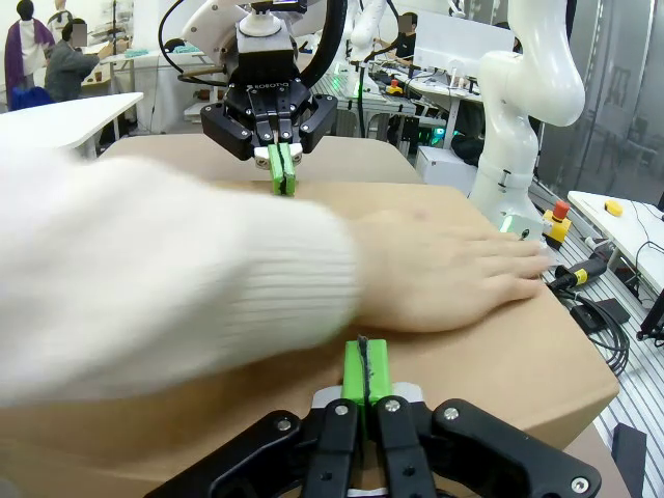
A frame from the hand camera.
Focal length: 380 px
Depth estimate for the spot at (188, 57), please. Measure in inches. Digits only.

102.0

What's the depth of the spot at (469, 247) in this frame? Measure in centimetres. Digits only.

21.4

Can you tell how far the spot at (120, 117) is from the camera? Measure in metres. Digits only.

3.192

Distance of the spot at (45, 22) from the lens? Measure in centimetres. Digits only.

274.0

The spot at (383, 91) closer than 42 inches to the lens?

no

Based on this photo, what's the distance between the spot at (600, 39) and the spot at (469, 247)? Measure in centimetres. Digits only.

345.4

